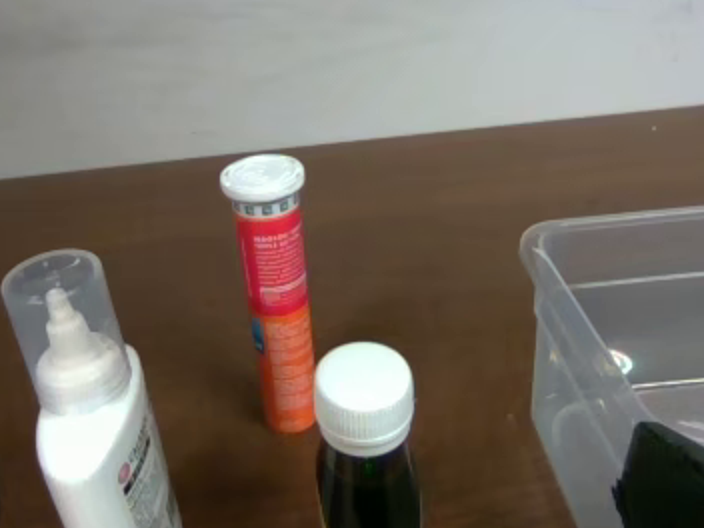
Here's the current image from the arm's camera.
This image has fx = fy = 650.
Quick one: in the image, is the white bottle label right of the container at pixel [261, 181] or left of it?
left

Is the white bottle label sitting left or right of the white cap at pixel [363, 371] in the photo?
left

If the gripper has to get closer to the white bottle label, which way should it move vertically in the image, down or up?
down

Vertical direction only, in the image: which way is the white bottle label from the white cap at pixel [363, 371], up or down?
down

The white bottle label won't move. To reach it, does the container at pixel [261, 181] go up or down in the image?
down

